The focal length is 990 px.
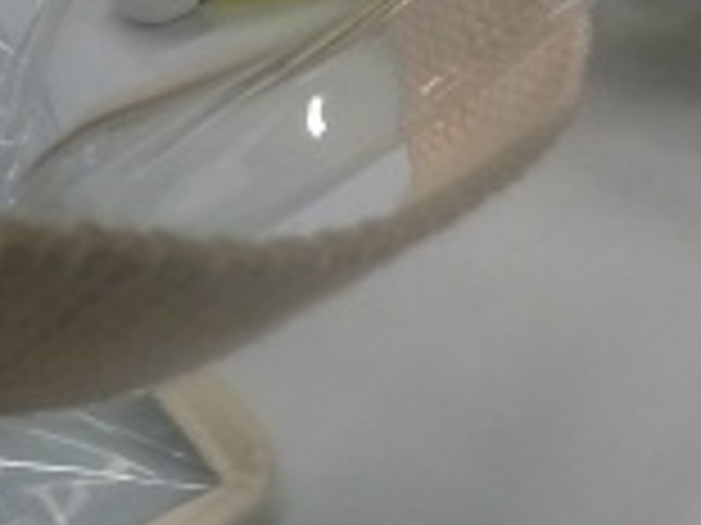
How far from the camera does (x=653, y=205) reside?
0.253 meters

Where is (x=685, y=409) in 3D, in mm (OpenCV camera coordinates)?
(70, 31, 205)

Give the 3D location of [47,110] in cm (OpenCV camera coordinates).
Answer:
(-7.2, -3.6, 23.3)

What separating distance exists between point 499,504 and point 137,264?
0.479 ft

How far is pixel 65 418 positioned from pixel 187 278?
13.0 centimetres

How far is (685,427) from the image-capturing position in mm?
202

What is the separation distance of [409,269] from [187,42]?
0.094 meters

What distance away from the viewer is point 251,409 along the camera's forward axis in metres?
0.182

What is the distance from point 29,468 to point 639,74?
0.702 feet

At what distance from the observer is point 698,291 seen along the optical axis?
0.765 feet

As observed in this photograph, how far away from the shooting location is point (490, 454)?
0.187 metres

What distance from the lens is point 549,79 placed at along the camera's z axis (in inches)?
3.79

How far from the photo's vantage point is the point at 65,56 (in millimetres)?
249

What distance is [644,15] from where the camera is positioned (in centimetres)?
32.2

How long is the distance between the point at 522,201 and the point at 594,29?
0.093 meters

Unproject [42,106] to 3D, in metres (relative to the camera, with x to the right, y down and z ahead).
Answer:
(-0.073, -0.037, 0.234)

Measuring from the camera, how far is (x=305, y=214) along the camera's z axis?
0.225m
